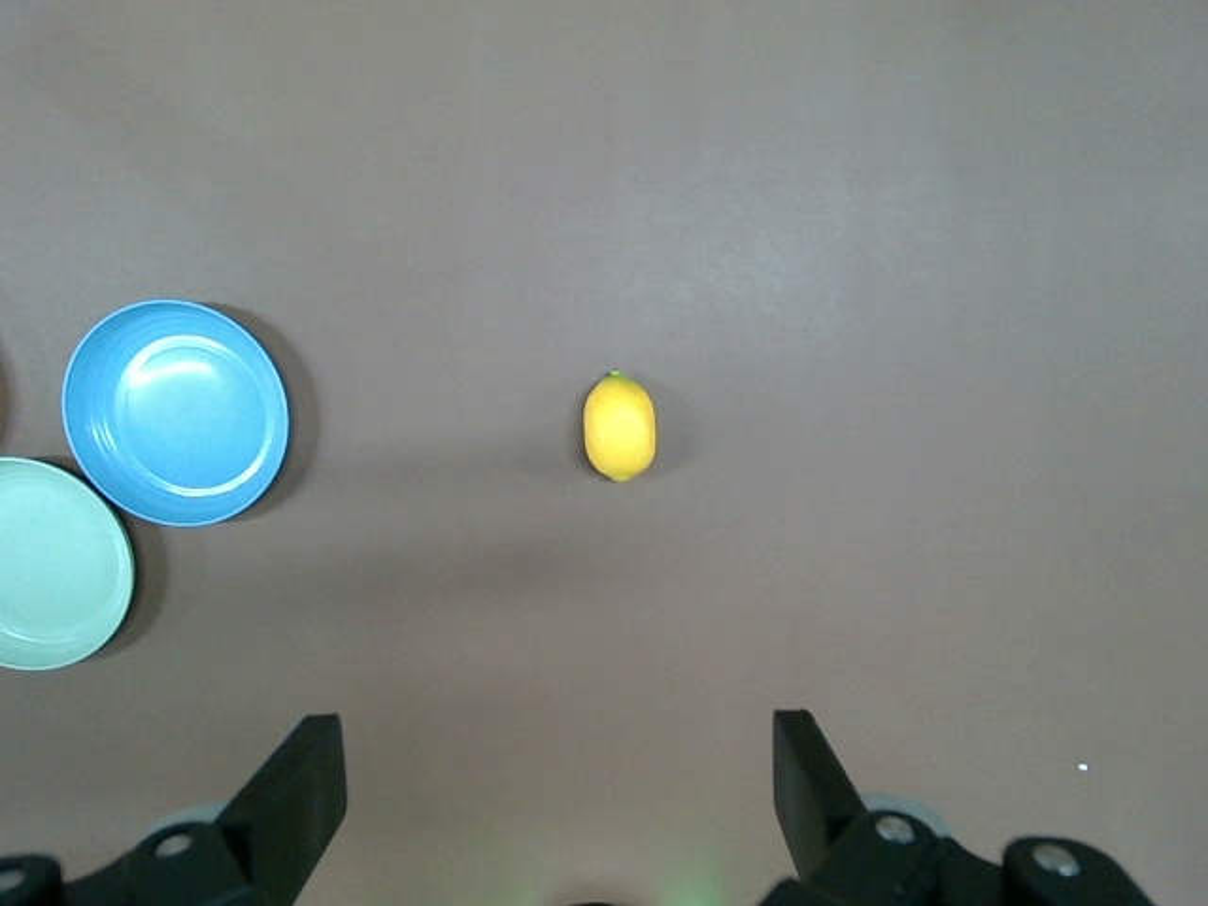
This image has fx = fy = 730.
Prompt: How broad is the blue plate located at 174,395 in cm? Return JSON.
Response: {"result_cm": 19.4}

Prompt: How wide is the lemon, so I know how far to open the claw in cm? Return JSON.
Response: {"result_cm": 5.7}

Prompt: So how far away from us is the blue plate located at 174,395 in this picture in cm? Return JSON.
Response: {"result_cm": 64.2}

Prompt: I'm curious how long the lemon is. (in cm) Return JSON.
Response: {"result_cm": 8.9}

